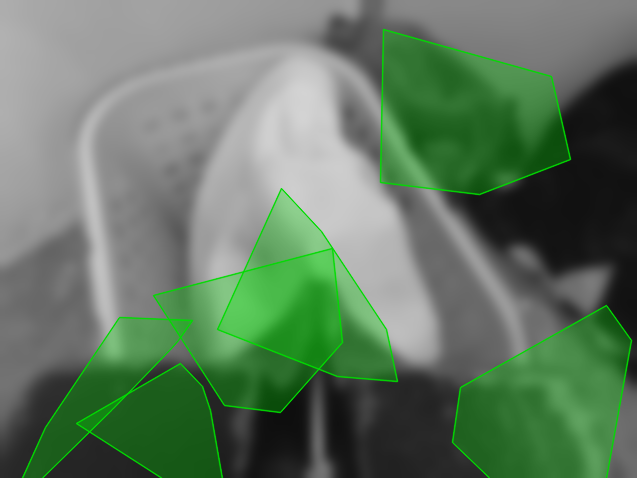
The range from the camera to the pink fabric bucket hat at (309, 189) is 180mm.
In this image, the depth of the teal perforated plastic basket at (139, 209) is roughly 291mm.
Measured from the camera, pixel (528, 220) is 367mm away.
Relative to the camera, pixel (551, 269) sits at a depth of 361mm.
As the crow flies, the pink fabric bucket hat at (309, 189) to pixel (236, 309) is 65mm.
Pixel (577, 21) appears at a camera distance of 406mm.
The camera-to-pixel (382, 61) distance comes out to 418mm.
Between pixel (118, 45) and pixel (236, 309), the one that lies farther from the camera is pixel (118, 45).
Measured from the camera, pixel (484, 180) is 415mm away.
